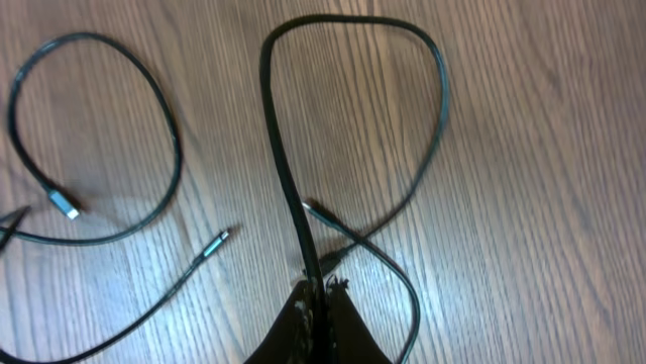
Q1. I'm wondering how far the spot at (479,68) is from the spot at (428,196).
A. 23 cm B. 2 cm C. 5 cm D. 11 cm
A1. D

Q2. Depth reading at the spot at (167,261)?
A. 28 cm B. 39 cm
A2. A

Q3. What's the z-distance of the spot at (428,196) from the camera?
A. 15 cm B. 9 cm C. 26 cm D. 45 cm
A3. C

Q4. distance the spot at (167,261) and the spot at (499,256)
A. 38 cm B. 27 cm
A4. B

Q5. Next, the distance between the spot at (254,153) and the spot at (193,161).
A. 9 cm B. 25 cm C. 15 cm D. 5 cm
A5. D

